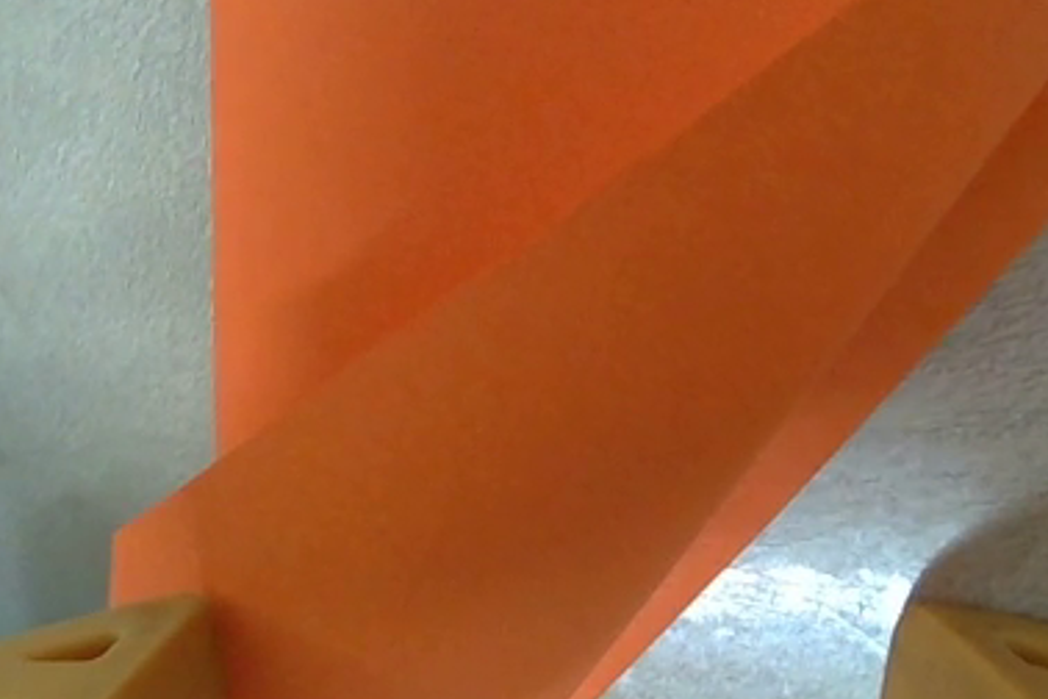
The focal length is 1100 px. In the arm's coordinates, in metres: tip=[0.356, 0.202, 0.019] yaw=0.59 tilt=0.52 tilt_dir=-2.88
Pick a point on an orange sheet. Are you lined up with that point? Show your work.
Orange sheet: at (636, 120)
Spot straight below the gripper: (567, 645)
Offset right in the image ≈ 0.003 m
Offset up in the image ≈ 0.045 m
Image right, in the arm's axes = (cos(yaw), sin(yaw)) = (cos(0.59), sin(0.59)) = (0.831, 0.556)
Image up, in the arm's axes = (-sin(yaw), cos(yaw)) = (-0.556, 0.831)
Move = offset right × image right + offset up × image up = 0.003 × (0.831, 0.556) + 0.045 × (-0.556, 0.831) = (-0.023, 0.039) m
Target = tip + move = (0.356, 0.202) + (-0.023, 0.039) = (0.333, 0.241) m
Length of the move = √((-0.023)² + 0.039²) = 0.045 m
Lined up (within 0.02 m)? 0.045 ≥ 0.02, so no
